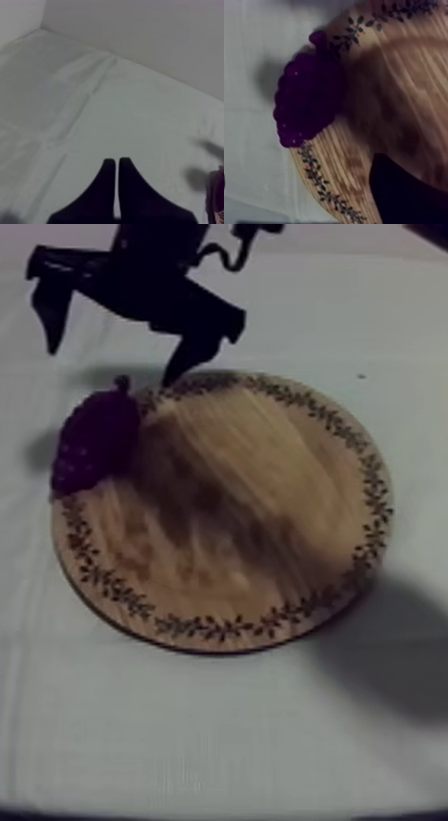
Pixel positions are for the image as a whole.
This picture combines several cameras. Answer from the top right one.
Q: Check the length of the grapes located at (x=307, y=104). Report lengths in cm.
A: 9.6 cm
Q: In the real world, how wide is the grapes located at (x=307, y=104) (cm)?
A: 6.5 cm
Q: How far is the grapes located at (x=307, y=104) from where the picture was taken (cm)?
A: 21.1 cm
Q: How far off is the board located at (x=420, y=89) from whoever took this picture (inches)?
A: 8.5 in
